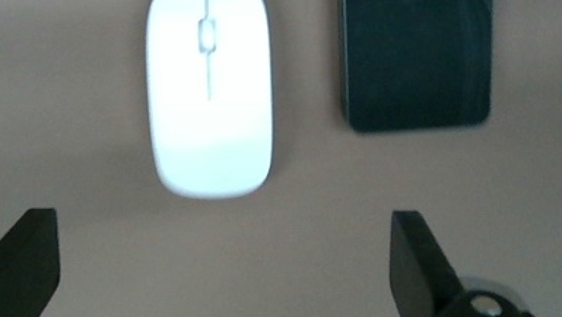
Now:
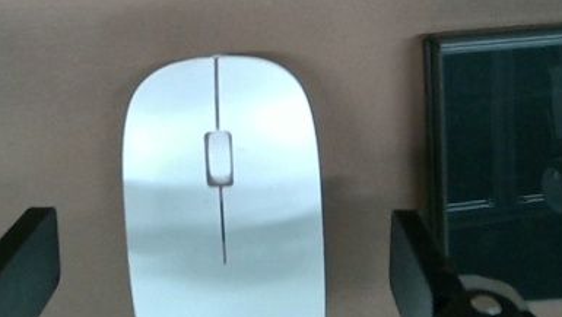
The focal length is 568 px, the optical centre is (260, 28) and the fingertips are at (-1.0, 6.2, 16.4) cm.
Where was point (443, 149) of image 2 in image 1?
[345, 35]
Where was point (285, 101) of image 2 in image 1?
[249, 1]
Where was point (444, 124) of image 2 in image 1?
[346, 19]
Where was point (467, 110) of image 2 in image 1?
[360, 10]
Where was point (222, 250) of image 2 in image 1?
[208, 92]
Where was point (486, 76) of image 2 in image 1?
out of view
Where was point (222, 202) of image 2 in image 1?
[209, 62]
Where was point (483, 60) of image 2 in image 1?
out of view
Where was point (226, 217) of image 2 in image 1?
[211, 71]
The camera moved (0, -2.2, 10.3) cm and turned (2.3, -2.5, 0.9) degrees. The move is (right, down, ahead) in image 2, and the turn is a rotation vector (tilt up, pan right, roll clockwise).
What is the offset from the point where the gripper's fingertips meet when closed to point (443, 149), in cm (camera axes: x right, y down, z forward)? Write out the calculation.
Same point in image 1: (345, 35)
Lens distortion: small
Without the rotation = (345, 35) rotated by (-2.3, 2.5, -0.9) degrees = (371, 56)
Parallax in y = 56 - 149 = -93 px
Pixels from centre = 56 - 28 = 28 px
Depth = (focal length * move down - pixels from centre * move ahead) / parallax = (568 * (-2.2) - 28 * 10.3) / (-93) = (-1249.6 - 288.4) / (-93) = -1538 / (-93) = 16.5 cm
Right of the camera = (x - centre x) * depth / focal length = (443 - 260) * 16.5 / 568 = 5.3 cm
Down from the camera = (y - centre y) * depth / focal length = (149 - 28) * 16.5 / 568 = 3.5 cm
From the fingertips = (right, down, depth) - fingertips = (5.3, 3.5, 16.5) - (-1.0, 6.2, 16.4) = (6.3, -2.7, 0.1) cm
If I closed now, would that point be between the fingertips? no
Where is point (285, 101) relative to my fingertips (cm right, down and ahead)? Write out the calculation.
Same point in image 1: (249, 1)
Lens distortion: small
Without the rotation = (249, 1) rotated by (-2.3, 2.5, -0.9) degrees = (274, 24)
Parallax in y = 24 - 101 = -77 px
Pixels from centre = 24 - 28 = -4 px
Depth = (focal length * move down - pixels from centre * move ahead) / parallax = (568 * (-2.2) - (-4) * 10.3) / (-77) = (-1249.6 - (-41.2)) / (-77) = -1208.4 / (-77) = 15.7 cm
Right of the camera = (x - centre x) * depth / focal length = (285 - 260) * 15.7 / 568 = 0.7 cm
Down from the camera = (y - centre y) * depth / focal length = (101 - 28) * 15.7 / 568 = 2.0 cm
From the fingertips = (right, down, depth) - fingertips = (0.7, 2.0, 15.7) - (-1.0, 6.2, 16.4) = (1.7, -4.2, -0.7) cm
If I closed now, would that point be between the fingertips? no
